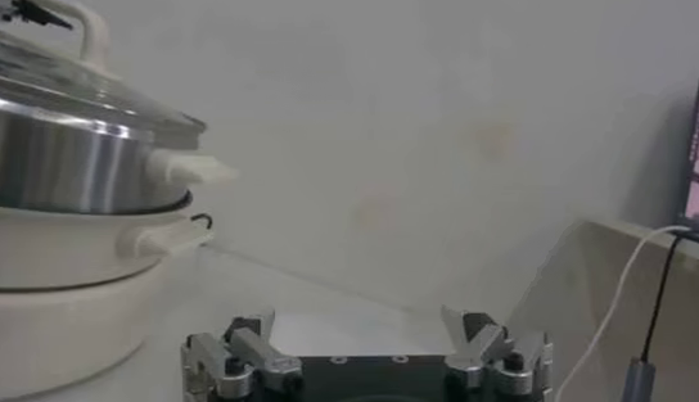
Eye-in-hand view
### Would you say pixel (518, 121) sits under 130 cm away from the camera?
Yep.

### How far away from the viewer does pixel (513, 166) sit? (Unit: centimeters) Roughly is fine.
72 cm.

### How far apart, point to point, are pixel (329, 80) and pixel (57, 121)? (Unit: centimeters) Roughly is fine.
48 cm.

